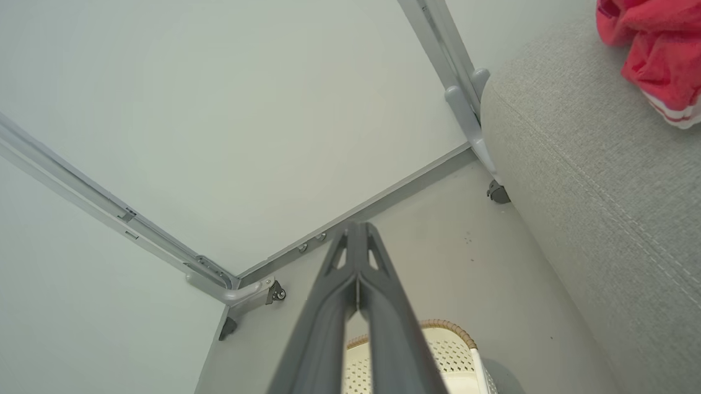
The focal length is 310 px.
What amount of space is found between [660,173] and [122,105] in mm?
980

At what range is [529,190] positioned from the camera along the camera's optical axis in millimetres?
346

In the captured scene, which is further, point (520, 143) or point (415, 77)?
point (415, 77)

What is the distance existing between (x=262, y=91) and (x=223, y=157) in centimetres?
22.6

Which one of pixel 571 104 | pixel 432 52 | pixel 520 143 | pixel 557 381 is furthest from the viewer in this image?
pixel 432 52

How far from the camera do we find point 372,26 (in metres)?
0.659

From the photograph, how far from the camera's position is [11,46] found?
0.654m

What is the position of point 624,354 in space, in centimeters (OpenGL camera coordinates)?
(23.2, -13.3, -24.6)

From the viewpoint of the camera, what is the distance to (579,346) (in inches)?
17.36

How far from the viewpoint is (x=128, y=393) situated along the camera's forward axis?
0.669 m

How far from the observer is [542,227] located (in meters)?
0.349

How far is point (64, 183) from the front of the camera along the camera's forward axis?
0.814 meters

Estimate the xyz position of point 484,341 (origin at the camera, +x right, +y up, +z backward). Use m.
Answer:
(0.236, -0.255, -0.528)

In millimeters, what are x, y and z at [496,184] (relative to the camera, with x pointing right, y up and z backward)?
(328, 27, -687)

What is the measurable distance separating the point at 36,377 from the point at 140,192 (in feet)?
1.676

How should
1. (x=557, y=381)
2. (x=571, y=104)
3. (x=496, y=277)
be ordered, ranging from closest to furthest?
(x=571, y=104)
(x=557, y=381)
(x=496, y=277)

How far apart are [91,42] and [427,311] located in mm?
953

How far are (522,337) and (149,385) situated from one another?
0.843 metres

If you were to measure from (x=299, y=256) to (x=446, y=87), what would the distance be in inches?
28.68

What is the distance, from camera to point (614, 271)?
0.225m

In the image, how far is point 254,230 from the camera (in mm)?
991

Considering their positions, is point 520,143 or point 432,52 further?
point 432,52

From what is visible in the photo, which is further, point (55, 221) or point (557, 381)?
point (55, 221)
